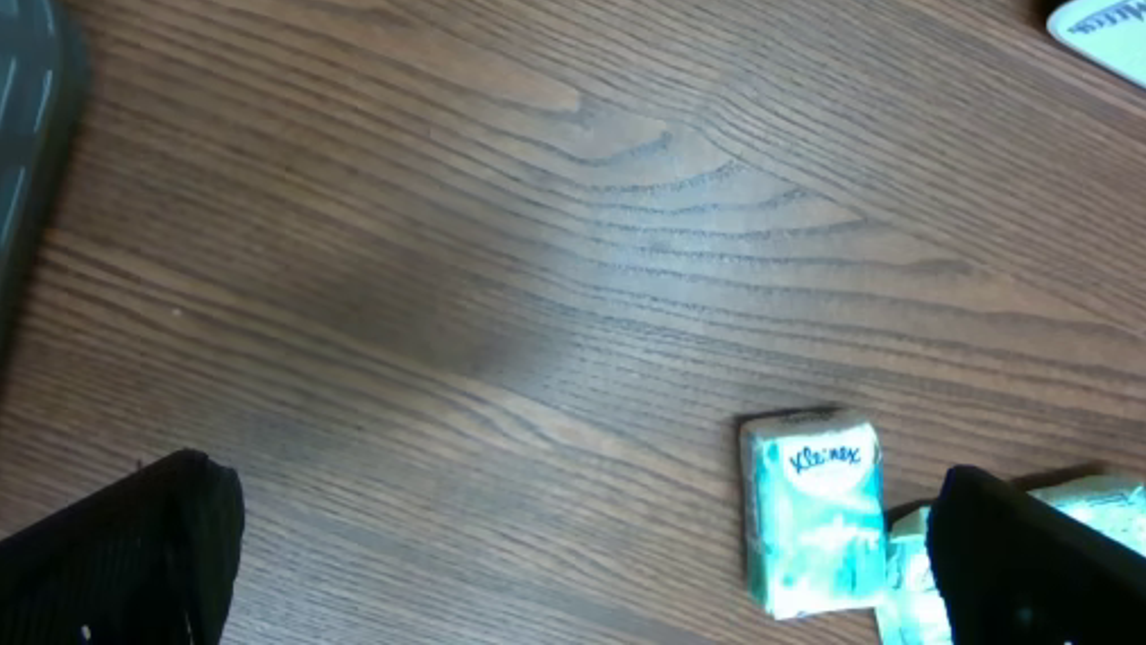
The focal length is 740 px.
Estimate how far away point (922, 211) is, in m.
0.316
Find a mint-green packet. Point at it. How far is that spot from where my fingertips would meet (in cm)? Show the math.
Where the fingertips would meet: pixel (571, 500), depth ≈ 9.5 cm
Mint-green packet: pixel (809, 451), depth ≈ 28.5 cm
Ahead = object depth - fingertip depth = 28.5 - 9.5 = 19.0 cm
Right of the fingertips ≈ 9.1 cm
Down from the fingertips ≈ 4.8 cm
Distance = sqrt(ahead^2 + right^2 + down^2) = sqrt(19.0^2 + 9.1^2 + 4.8^2) = 21.6 cm
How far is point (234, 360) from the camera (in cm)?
28.0
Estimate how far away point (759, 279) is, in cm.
30.8
